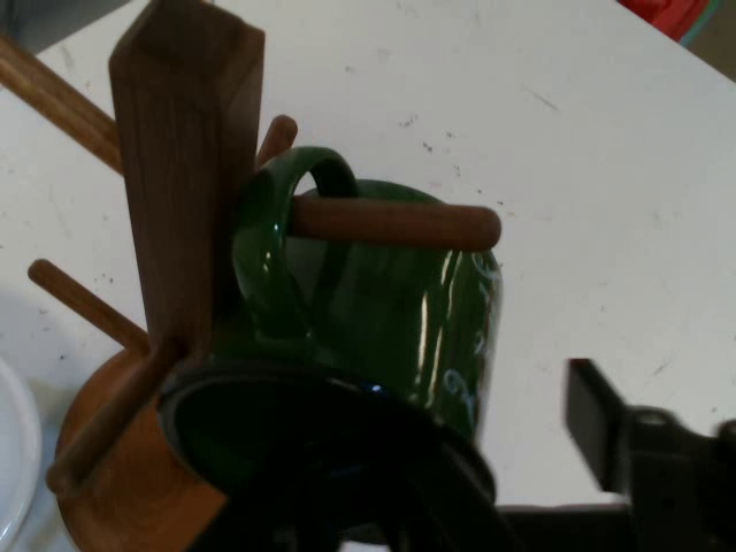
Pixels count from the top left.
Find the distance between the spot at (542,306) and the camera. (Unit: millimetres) 503 mm
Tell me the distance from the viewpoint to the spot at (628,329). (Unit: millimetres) 507 mm
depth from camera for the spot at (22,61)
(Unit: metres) 0.153 m
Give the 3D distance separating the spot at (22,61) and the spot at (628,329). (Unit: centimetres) 45.0 cm
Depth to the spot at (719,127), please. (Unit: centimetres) 63.0 cm
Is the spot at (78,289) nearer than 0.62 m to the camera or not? Yes
